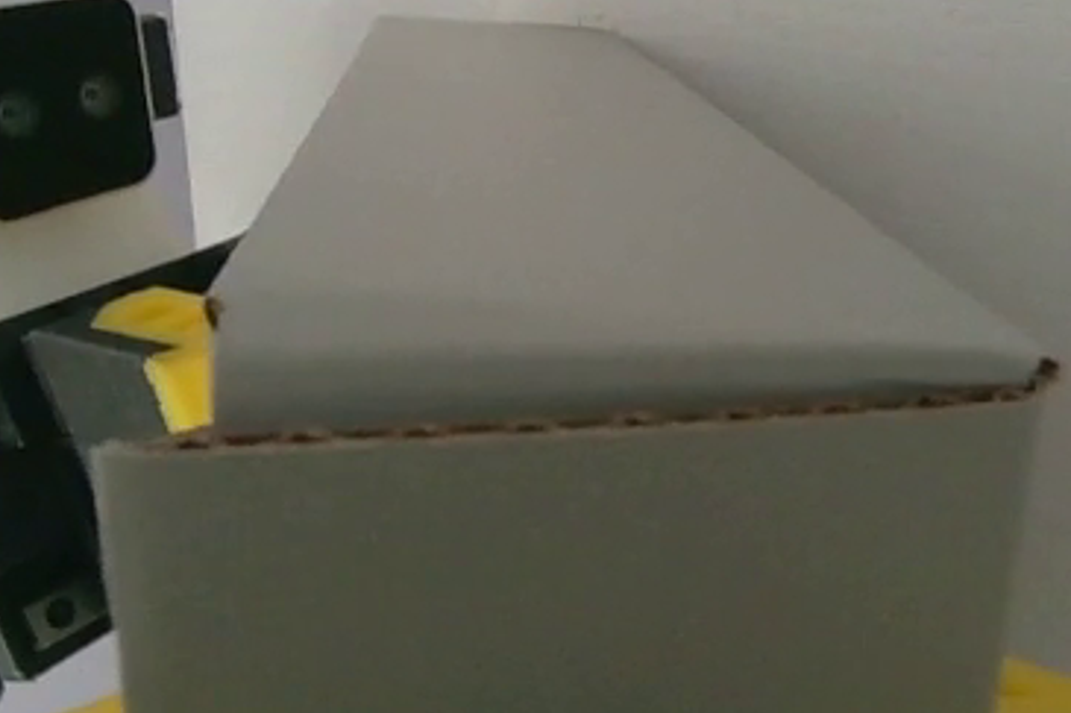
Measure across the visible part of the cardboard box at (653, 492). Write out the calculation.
Physical span: about 4.2 cm
Endpoints: (101, 492), (1022, 492)
Apparent span = 1022 - 101 = 921 px
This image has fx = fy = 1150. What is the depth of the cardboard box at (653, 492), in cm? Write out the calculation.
Depth = focal length * physical span / apparent span = 1150 * 4.2 / 921 = 5.2 cm
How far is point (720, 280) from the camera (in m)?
0.06
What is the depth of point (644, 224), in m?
0.07
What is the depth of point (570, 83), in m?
0.14
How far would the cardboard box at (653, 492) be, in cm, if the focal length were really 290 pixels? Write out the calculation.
Depth = focal length * physical span / apparent span = 290 * 4.2 / 921 = 1.3 cm
